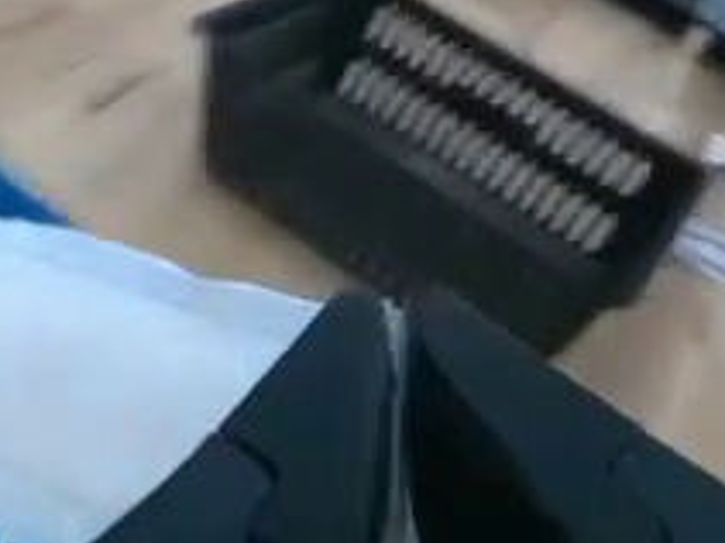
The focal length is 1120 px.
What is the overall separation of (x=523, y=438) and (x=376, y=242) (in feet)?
0.881

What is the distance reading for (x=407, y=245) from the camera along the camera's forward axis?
33.7cm

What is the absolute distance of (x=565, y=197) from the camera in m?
0.407

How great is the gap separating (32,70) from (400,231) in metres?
0.146

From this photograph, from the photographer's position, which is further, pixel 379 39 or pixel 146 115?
pixel 379 39

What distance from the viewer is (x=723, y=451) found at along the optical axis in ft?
1.196

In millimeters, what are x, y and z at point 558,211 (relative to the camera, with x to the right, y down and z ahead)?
(71, -23, 410)

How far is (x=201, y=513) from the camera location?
0.065 metres

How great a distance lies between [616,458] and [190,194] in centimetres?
29.9

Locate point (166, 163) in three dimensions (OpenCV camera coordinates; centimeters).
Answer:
(-6.6, -3.7, 36.7)

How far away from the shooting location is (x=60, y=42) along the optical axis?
1.307 feet

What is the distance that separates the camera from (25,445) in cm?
12.2

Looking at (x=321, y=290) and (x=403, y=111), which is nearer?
(x=321, y=290)

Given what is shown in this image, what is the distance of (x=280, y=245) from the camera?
357mm

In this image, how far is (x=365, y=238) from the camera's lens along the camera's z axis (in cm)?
34.6

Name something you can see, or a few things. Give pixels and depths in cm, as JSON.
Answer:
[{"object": "white packet", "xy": [49, 369], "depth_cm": 12.8}]

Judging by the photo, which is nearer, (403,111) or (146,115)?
(146,115)

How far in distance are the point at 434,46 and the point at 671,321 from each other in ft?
0.434
